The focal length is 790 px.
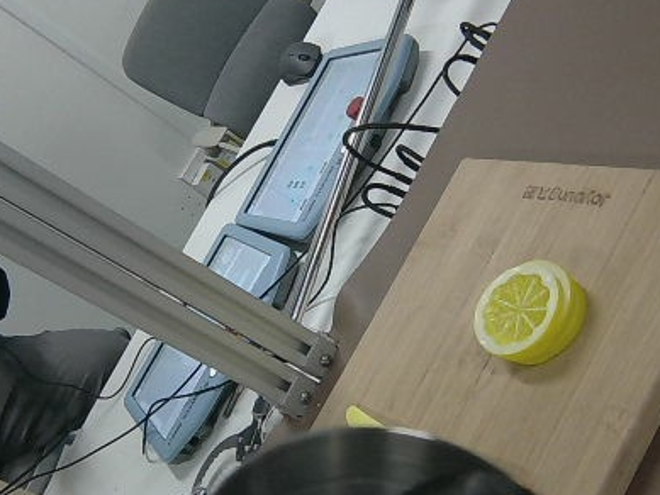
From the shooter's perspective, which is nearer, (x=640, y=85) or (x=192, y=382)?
(x=640, y=85)

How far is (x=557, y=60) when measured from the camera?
616 mm

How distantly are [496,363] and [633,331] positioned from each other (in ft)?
0.29

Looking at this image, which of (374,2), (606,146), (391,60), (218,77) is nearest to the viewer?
(606,146)

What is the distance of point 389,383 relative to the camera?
1.800 feet

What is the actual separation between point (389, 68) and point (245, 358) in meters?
0.47

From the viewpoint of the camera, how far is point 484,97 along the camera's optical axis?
0.67 metres

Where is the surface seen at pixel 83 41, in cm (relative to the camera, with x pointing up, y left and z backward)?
(63.1, 75.2, -238.1)

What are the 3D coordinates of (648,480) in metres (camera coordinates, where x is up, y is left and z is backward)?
(-0.115, -0.157, -0.394)

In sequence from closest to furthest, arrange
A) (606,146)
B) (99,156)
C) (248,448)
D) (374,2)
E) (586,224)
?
(586,224) < (606,146) < (248,448) < (374,2) < (99,156)

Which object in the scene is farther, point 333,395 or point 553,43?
point 553,43

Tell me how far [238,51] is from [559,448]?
181.7 cm

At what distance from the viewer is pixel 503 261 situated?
20.82 inches

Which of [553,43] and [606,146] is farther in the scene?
[553,43]

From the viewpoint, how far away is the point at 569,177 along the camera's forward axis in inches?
20.67

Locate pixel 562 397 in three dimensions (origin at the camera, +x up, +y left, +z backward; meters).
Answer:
(-0.083, -0.127, -0.439)

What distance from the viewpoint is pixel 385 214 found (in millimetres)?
724

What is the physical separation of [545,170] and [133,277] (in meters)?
0.29

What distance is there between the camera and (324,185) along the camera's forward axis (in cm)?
97.3

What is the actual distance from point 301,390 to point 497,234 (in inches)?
7.75

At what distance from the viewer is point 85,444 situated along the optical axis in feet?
3.94

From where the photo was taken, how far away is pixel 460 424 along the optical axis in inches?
18.98

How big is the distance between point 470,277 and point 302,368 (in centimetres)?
15.8
